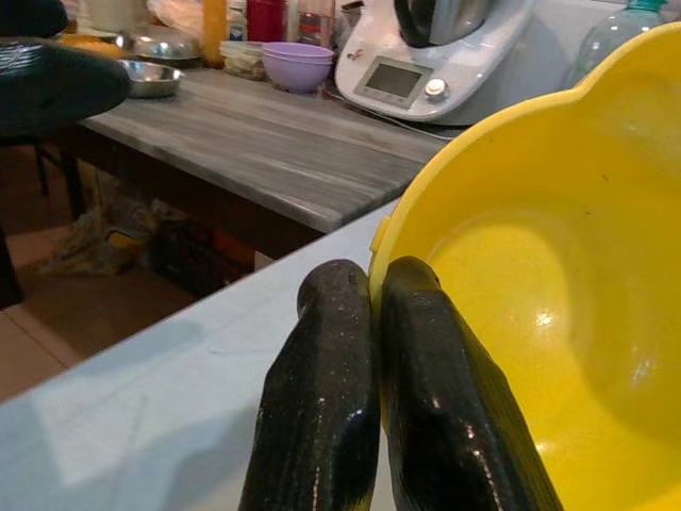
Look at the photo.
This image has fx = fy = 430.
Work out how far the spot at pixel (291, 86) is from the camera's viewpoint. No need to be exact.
About 84 centimeters.
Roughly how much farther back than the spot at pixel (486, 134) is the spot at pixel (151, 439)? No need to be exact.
About 8 centimeters.
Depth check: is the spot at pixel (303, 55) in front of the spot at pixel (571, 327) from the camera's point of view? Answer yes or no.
No.
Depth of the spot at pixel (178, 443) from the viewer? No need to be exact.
About 17 centimeters.
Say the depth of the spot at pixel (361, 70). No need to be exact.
About 78 centimeters.
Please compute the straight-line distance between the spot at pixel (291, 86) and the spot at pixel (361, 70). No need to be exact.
About 15 centimeters.
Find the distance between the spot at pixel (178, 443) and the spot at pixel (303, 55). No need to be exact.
About 77 centimeters.
